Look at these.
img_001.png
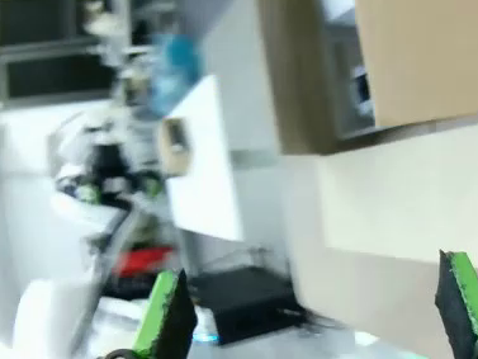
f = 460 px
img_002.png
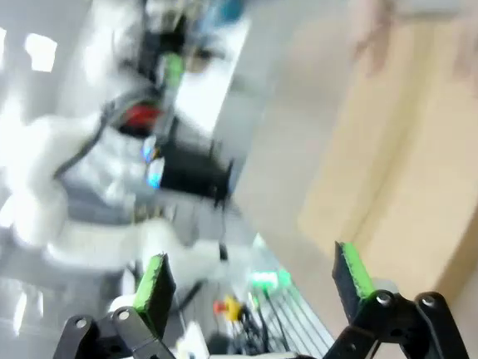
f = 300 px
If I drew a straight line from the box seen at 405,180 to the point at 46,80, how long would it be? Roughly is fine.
4.2 metres

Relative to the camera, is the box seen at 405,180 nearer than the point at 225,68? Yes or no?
yes

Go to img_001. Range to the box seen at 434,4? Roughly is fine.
0.3 metres

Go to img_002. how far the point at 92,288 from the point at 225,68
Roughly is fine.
3.2 metres

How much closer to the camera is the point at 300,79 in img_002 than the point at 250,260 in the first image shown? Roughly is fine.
2.6 metres

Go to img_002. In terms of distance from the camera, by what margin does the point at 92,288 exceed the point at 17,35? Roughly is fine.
0.8 metres

